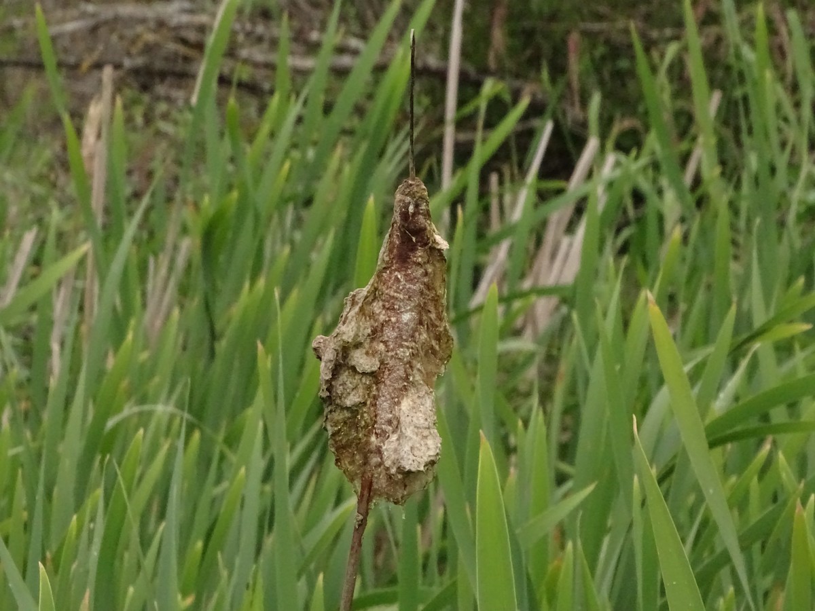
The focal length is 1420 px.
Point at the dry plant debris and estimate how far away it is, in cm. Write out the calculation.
Location: (391, 358)
Edge pixels: (371, 497), (415, 179)
Size in the image = √((415 - 371)² + (497 - 179)²) = 321 px
Actual size ≈ 15.8 cm
Depth = focal length × actual size / size in the image = 1420 × 15.8 / 321 = 69.9 cm
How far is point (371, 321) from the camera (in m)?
0.70
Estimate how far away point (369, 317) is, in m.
0.70
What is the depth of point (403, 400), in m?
0.69
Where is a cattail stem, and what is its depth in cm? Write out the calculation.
Location: (412, 85)
Edge pixels: (411, 176), (412, 30)
Size in the image = √((412 - 411)² + (176 - 30)²) = 146 px
Actual size ≈ 6.9 cm
Depth = focal length × actual size / size in the image = 1420 × 6.9 / 146 = 67.1 cm
